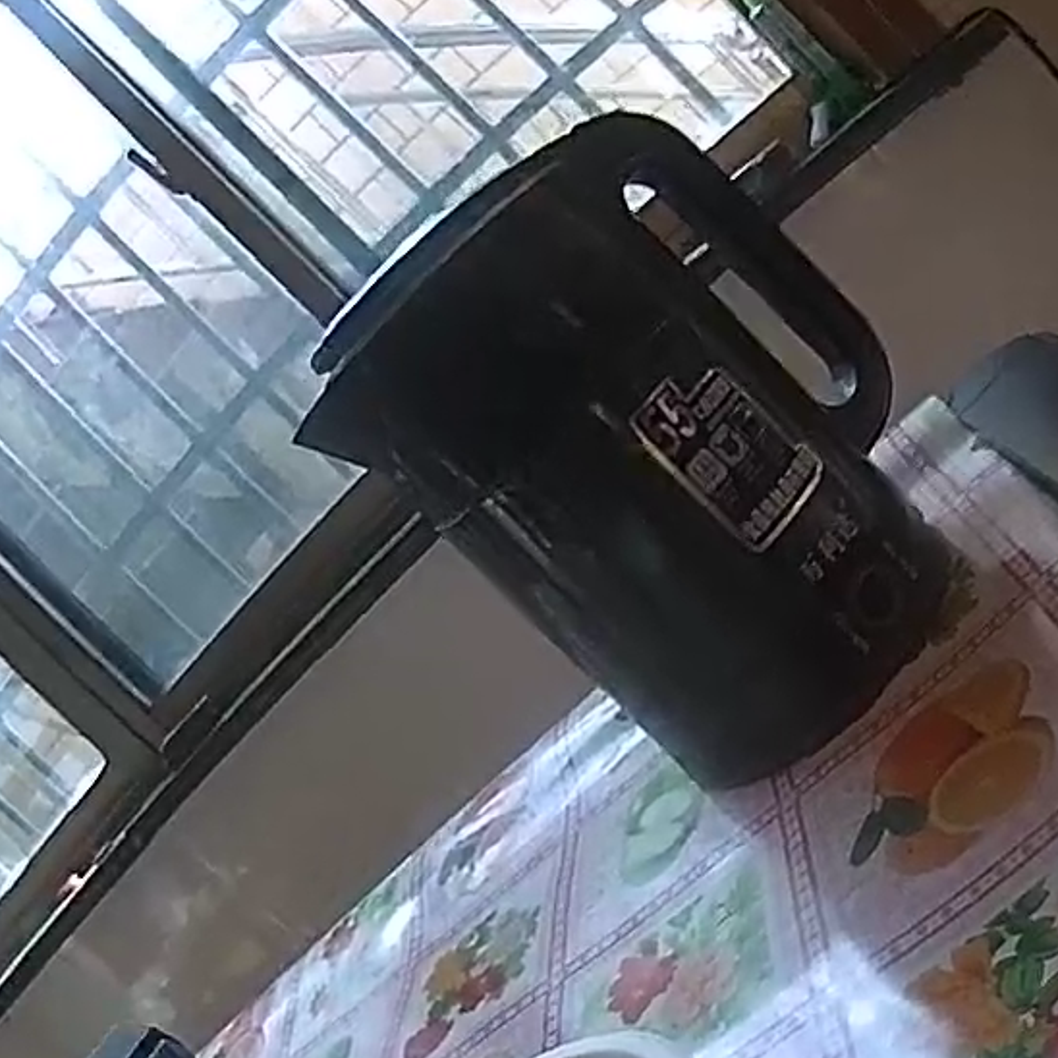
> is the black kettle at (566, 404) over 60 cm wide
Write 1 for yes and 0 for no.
0
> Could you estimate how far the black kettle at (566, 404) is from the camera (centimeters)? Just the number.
41.4
